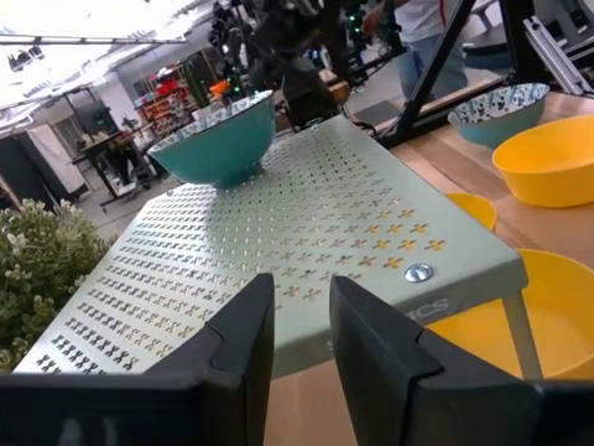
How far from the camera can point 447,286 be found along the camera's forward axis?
4.62 inches

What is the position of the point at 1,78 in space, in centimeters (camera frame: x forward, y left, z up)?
(366.9, 284.2, 139.0)

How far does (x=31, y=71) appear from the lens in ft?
12.272

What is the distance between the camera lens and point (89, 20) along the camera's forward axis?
3.815 metres

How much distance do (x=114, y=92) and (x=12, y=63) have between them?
93.3 cm

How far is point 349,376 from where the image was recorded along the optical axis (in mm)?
89

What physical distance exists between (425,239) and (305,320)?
0.160ft

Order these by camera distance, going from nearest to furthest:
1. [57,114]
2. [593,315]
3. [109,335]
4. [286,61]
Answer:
1. [109,335]
2. [593,315]
3. [286,61]
4. [57,114]

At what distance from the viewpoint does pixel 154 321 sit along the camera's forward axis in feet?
0.567

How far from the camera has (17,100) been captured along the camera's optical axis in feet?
12.341

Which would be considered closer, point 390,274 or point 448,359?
point 448,359

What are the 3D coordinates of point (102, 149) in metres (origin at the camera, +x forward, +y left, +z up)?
(3.839, 1.925, 0.727)

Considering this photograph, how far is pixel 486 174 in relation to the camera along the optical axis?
507 millimetres

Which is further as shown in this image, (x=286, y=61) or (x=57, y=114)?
(x=57, y=114)

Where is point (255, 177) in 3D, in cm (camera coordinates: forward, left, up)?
(31.2, 3.3, 3.5)

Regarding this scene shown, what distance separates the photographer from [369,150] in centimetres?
24.6

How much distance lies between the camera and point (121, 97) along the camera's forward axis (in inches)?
159.84

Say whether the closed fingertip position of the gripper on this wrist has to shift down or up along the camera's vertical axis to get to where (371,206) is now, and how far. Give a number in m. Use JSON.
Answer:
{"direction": "up", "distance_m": 0.027}

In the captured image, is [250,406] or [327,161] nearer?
[250,406]

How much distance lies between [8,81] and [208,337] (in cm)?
477.1

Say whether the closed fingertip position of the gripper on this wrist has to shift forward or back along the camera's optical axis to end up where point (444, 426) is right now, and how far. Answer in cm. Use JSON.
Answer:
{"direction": "back", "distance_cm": 5.7}

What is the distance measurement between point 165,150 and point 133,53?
438.2 centimetres

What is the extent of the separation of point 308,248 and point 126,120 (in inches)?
173.88

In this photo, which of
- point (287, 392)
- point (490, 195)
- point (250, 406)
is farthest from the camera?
point (490, 195)

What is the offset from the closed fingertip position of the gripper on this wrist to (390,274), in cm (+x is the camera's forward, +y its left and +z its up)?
(2.1, -2.6, 0.4)

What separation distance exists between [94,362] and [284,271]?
0.092 m

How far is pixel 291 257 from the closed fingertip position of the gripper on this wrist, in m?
0.064
